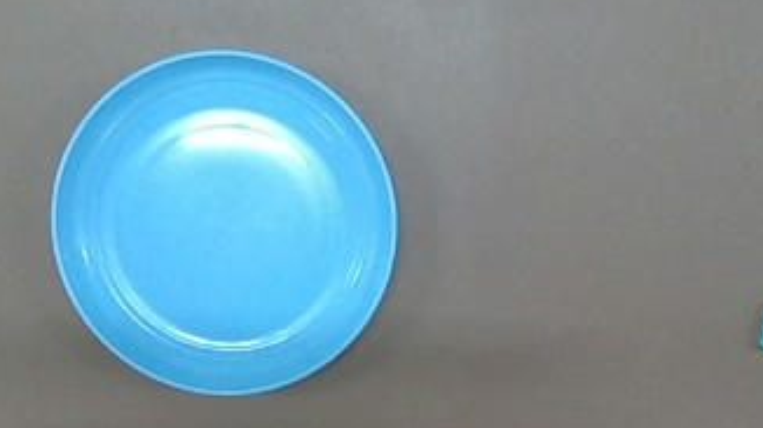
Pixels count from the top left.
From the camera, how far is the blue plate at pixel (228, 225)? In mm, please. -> 534 millimetres.
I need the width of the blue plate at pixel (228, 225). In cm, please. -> 19.7 centimetres.
